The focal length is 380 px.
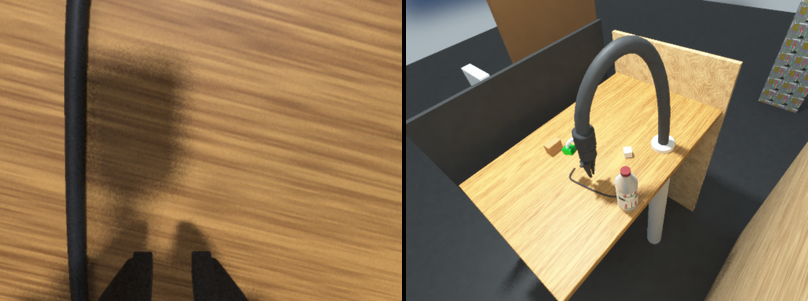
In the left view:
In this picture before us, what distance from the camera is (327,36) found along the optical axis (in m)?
0.125

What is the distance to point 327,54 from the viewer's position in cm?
12.7

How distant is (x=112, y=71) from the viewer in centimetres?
12.4

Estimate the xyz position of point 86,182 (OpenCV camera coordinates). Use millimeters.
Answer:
(-42, 12, 136)

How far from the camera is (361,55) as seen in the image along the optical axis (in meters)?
0.128

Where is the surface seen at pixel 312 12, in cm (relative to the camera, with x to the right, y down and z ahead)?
(3.5, -4.3, 12.2)

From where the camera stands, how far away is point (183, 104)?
0.423 ft

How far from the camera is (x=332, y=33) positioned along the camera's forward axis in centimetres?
12.5

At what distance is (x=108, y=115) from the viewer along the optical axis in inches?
5.06

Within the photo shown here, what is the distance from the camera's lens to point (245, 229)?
14.7 centimetres

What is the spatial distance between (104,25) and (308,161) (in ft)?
0.274

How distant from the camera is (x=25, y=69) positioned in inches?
4.77

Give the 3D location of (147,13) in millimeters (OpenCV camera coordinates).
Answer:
(-17, -43, 119)
